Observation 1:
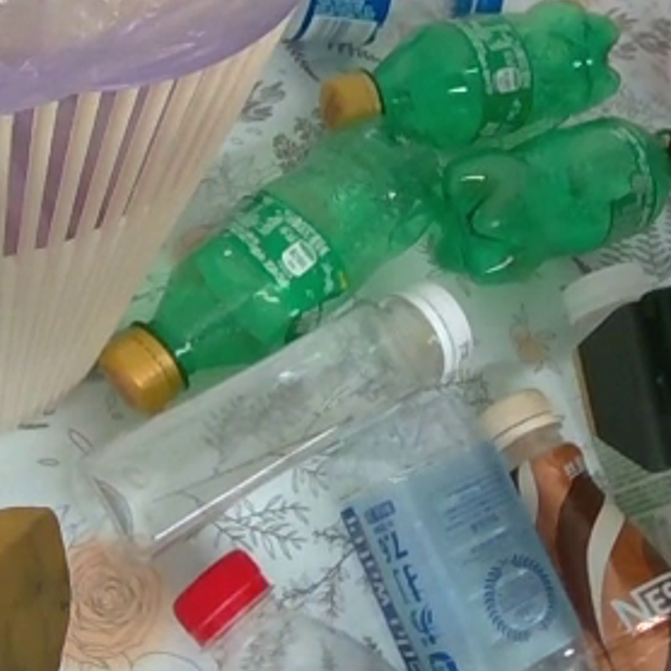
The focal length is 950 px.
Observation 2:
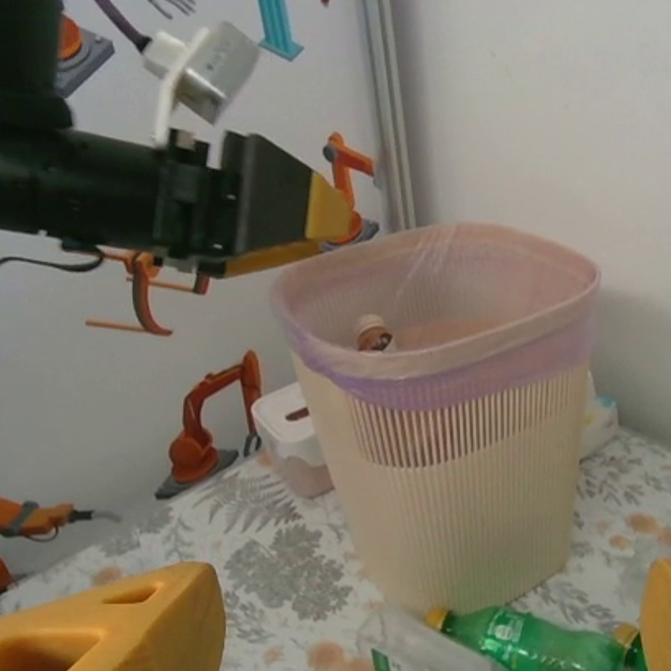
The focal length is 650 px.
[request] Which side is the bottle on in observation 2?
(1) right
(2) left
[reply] (1) right
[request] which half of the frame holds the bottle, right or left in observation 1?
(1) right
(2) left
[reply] (1) right
